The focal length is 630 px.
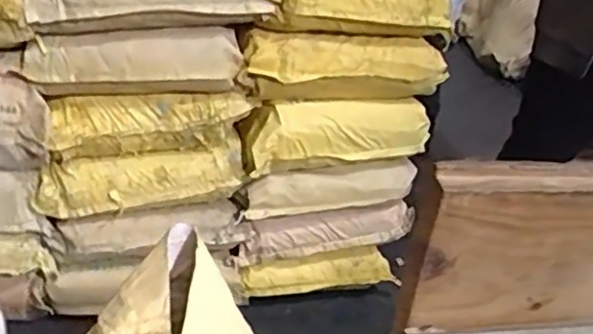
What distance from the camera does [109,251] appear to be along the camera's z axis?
129.8 centimetres

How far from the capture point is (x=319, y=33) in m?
1.259

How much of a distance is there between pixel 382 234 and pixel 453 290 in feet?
3.855

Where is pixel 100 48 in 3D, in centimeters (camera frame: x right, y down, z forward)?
(-36.2, -21.9, 116.5)

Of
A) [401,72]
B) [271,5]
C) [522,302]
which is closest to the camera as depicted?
[522,302]

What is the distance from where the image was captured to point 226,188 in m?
1.326

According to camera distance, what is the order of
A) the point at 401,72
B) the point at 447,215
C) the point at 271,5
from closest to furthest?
the point at 447,215 < the point at 271,5 < the point at 401,72

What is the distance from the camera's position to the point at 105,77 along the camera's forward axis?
1172 millimetres

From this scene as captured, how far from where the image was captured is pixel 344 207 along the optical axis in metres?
1.435

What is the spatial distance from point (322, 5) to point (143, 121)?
415 mm

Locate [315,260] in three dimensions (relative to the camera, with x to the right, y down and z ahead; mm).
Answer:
(43, 217, 1463)

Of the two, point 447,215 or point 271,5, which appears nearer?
point 447,215

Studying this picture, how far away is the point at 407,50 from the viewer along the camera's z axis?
1285 mm

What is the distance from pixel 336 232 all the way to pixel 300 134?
0.928 ft

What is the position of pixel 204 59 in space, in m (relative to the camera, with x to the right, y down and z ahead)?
(-0.178, -0.208, 1.228)

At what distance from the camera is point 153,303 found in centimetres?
44.5

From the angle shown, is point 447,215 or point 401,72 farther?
point 401,72

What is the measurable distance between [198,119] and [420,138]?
509 mm

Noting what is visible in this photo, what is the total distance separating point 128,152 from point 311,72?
0.397m

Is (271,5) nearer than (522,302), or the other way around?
(522,302)

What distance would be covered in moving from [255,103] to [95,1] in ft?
1.195

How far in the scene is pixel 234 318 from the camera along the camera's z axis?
0.468m

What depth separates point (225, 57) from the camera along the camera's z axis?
1.236 metres
